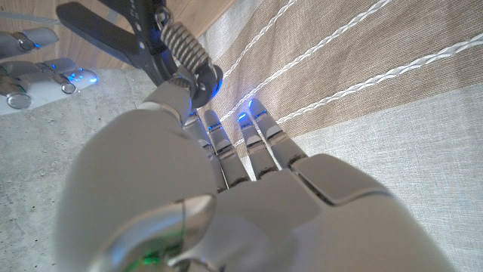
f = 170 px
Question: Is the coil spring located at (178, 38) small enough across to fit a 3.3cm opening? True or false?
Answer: True.

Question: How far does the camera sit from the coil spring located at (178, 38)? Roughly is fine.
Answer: The coil spring located at (178, 38) sits about 10cm away.

